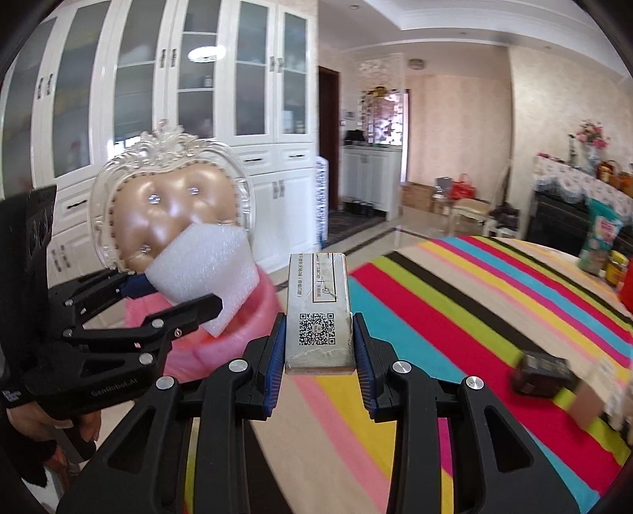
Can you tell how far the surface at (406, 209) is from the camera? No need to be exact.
3.6 m
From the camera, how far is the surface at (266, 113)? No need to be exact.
1.4 m
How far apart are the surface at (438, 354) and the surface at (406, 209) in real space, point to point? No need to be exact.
3.7 m
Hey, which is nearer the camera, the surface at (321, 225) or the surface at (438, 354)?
The surface at (438, 354)
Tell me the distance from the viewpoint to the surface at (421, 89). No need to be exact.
3.1 m
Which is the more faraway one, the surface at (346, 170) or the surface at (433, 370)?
The surface at (346, 170)
